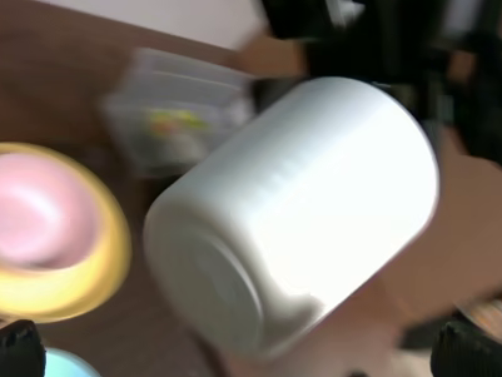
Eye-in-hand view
**Should the operator aim the camera further left or right to push the yellow plate seen at column 45, row 296 out of the frame sooner?**
right

**If the yellow plate seen at column 45, row 296 is the target, which direction of camera turn would correct the aim, right or left?**
left

